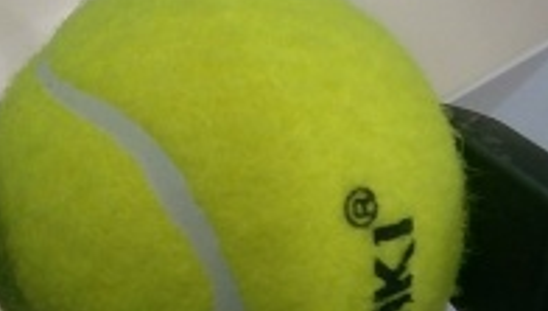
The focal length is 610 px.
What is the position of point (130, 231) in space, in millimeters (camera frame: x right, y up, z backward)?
(-16, -8, -66)

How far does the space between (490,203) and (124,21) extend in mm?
57

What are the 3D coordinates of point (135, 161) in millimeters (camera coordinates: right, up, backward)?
(-16, -1, -67)

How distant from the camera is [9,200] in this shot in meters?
0.074

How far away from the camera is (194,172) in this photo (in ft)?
0.218

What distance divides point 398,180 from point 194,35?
3.0cm

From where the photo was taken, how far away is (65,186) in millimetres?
69

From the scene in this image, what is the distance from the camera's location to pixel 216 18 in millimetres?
74

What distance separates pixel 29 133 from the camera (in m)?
0.073

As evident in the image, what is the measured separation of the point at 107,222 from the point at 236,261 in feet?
0.049

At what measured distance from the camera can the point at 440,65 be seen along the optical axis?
0.269 m

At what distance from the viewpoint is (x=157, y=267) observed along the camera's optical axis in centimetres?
6.6

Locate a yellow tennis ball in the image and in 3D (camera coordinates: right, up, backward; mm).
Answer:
(222, 200), at (-6, -5, -66)

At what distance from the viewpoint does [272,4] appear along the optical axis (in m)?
0.078
